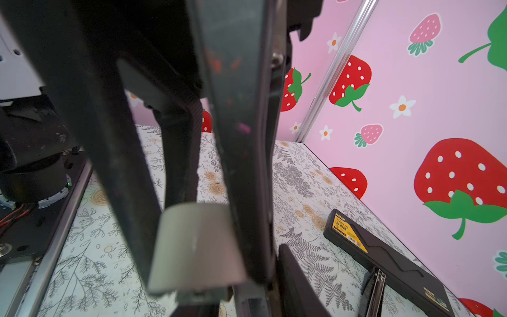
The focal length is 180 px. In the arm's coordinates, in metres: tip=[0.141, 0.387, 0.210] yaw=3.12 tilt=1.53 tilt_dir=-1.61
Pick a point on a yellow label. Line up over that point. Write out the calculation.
Yellow label: pixel (340, 226)
Going straight down, the gripper lands: below the picture
Offset right in the picture ≈ 0.285 m
Offset up in the picture ≈ 0.225 m
Picture right, in the arm's axes = (cos(yaw), sin(yaw)) = (cos(3.12), sin(3.12)) = (-1.000, 0.022)
Picture up, in the arm's axes = (-sin(yaw), cos(yaw)) = (-0.022, -1.000)
Move = offset right · picture right + offset up · picture up = 0.285 · (-1.000, 0.022) + 0.225 · (-0.022, -1.000) = (-0.290, -0.219) m
Goal = tip + move = (0.141, 0.387) + (-0.290, -0.219) = (-0.149, 0.168) m
Length of the move = √((-0.290)² + (-0.219)²) = 0.363 m
Lined up to begin with (within 0.02 m)? 0.363 ≥ 0.02, so no
